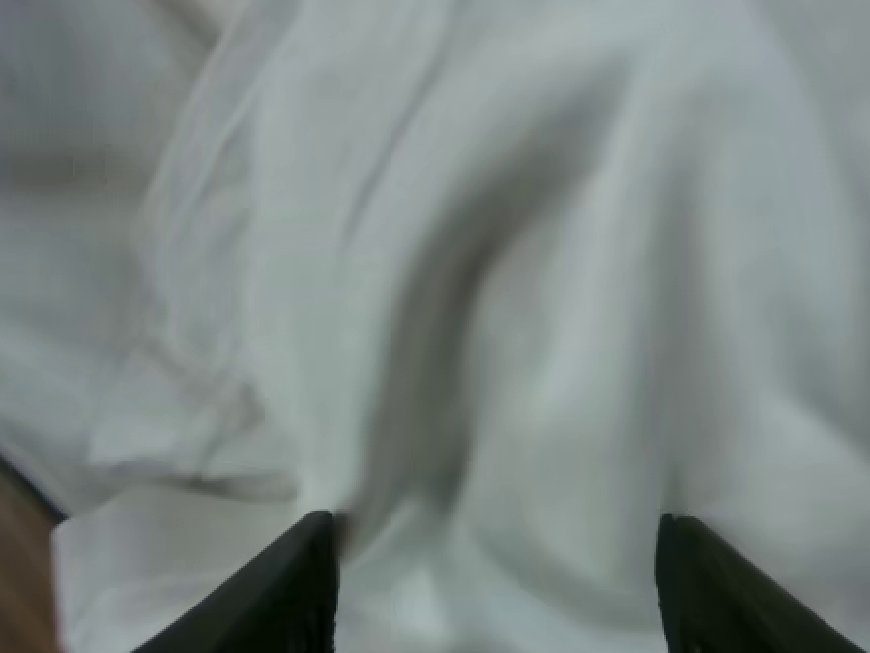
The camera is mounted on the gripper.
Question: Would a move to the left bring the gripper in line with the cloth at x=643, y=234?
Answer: No

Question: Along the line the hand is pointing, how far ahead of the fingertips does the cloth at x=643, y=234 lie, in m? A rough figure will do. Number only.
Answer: 0.03

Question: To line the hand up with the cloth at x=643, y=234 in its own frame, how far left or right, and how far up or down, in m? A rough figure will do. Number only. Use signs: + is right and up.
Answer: (0.02, 0.04)

